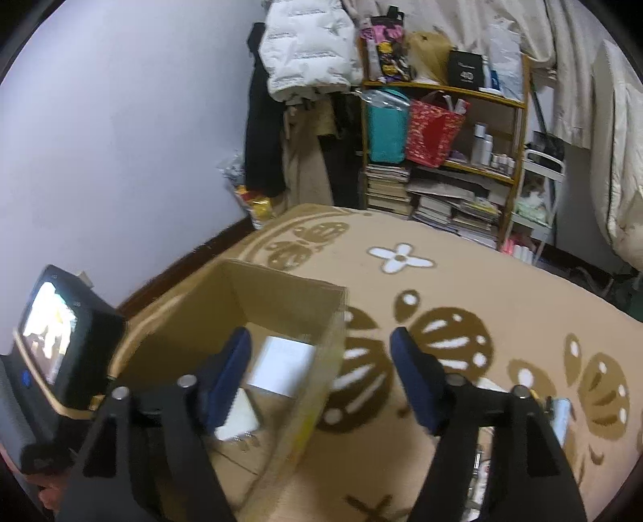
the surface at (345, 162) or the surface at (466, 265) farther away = surface at (345, 162)
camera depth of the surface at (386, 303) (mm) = 328
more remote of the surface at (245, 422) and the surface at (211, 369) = surface at (245, 422)
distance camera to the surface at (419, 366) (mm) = 81
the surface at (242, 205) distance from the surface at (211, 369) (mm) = 1351
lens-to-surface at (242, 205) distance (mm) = 1314
